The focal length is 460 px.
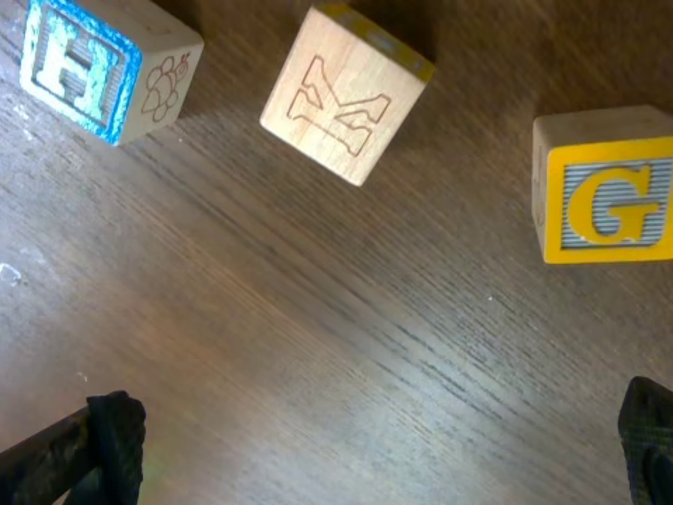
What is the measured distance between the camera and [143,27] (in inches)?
4.85

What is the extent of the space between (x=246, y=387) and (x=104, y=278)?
7.7 cm

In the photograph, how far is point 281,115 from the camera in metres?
0.11

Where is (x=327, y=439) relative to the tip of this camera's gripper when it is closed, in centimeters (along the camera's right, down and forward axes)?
(-1.0, 5.4, 11.9)

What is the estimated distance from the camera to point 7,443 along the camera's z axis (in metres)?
0.29

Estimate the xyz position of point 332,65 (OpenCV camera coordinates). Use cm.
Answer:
(-0.1, -4.3, 10.4)

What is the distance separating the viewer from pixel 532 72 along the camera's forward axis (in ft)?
0.39

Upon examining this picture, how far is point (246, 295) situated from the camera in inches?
7.18

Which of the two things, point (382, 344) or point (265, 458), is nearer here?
point (382, 344)

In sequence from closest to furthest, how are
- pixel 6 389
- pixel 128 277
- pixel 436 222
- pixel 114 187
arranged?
pixel 436 222
pixel 114 187
pixel 128 277
pixel 6 389

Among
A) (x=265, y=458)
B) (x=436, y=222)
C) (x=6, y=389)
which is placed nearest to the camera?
(x=436, y=222)

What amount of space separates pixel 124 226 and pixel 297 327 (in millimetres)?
78

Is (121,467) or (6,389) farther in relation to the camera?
(6,389)

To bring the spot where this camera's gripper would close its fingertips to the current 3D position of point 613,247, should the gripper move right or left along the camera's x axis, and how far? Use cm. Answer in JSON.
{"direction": "right", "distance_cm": 6.2}

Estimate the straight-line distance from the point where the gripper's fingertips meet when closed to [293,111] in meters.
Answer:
0.07

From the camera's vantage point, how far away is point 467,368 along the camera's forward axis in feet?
0.56

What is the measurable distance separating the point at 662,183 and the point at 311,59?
0.08m

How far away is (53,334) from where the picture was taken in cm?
22.7

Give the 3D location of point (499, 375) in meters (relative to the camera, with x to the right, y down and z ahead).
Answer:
(0.062, 0.047, 0.169)

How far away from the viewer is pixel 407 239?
0.15 metres

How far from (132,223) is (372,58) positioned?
0.396ft

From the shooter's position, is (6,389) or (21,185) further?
(6,389)

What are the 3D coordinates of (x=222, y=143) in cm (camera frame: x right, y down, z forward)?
(-3.7, -3.6, 15.3)

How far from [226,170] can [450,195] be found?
7.6 cm

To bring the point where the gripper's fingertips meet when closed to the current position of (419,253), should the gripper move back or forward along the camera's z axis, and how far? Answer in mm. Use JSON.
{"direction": "forward", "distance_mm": 58}

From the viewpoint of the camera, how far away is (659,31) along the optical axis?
0.348 ft

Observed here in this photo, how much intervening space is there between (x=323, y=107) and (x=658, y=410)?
0.303ft
